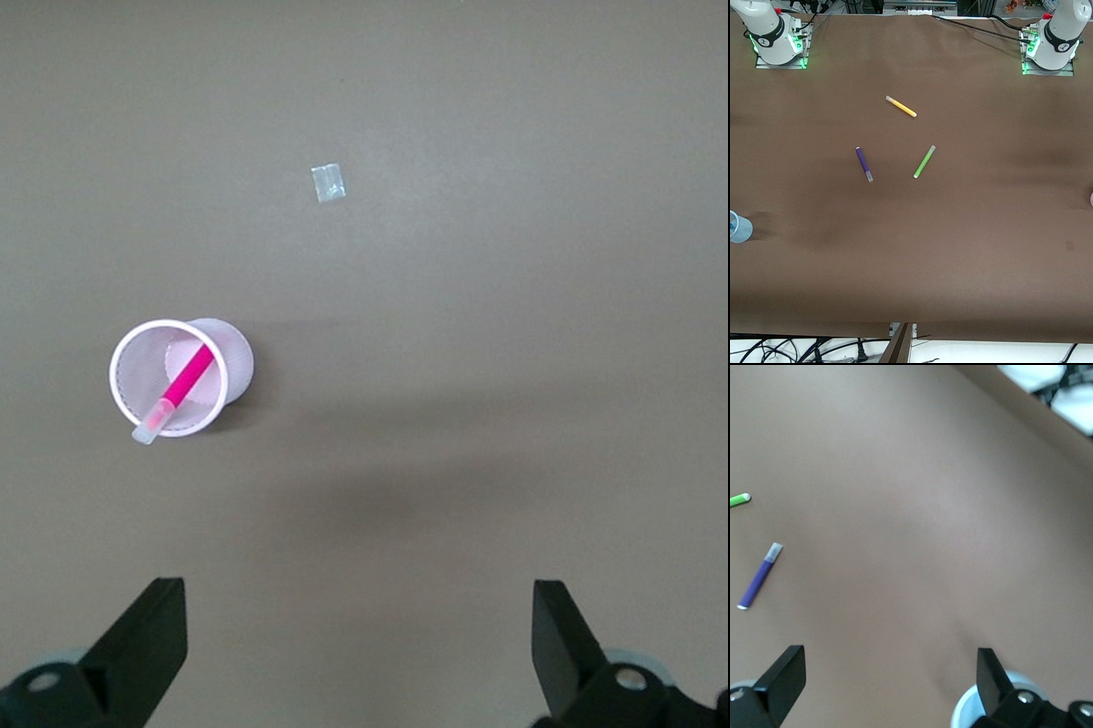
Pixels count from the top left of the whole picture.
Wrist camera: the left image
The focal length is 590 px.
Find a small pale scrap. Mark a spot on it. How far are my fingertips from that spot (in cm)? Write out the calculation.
Where the fingertips would meet: pixel (362, 592), depth ~ 16.4 cm
Small pale scrap: pixel (328, 182), depth ~ 51.7 cm
Ahead = object depth - fingertip depth = 51.7 - 16.4 = 35.3 cm
Right of the fingertips ~ -5.2 cm
Down from the fingertips ~ -22.8 cm
Total distance = sqrt(ahead**2 + right**2 + down**2) = sqrt(35.3**2 + (-5.2)**2 + (-22.8)**2) = 42.3 cm
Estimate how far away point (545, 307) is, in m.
0.54
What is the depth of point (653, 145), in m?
0.51
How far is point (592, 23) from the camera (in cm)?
49.6
